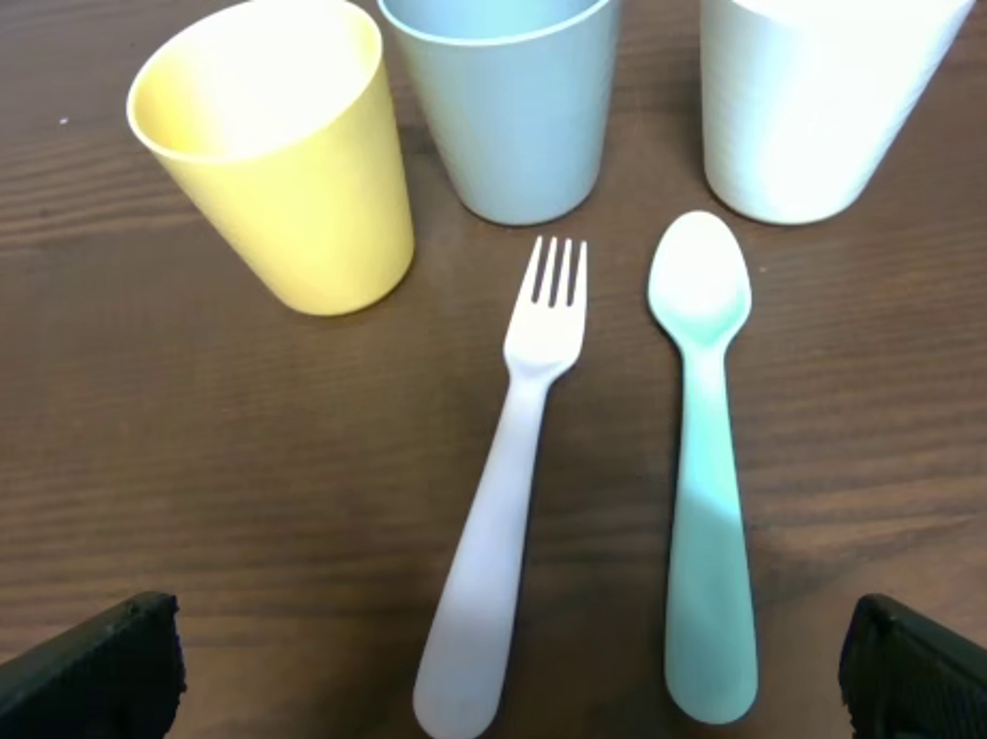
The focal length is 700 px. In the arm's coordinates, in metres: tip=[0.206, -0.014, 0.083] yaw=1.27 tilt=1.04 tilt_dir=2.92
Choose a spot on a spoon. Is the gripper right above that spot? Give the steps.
Spoon: pixel (699, 277)
Spot straight below the gripper: (542, 729)
Error right in the image: about 0.057 m
Error up in the image: about 0.139 m
Image right, in the arm's axes = (cos(yaw), sin(yaw)) = (cos(1.27), sin(1.27)) = (0.296, 0.955)
Image up, in the arm's axes = (-sin(yaw), cos(yaw)) = (-0.955, 0.296)
Move = error right * image right + error up * image up = 0.057 * (0.296, 0.955) + 0.139 * (-0.955, 0.296) = (-0.116, 0.096) m
New position = tip + move = (0.206, -0.014) + (-0.116, 0.096) = (0.090, 0.082) m
Distance to move = sqrt((-0.116)^2 + 0.096^2) = 0.151 m
Lined up (within 0.02 m)? 0.151 >= 0.02, so no
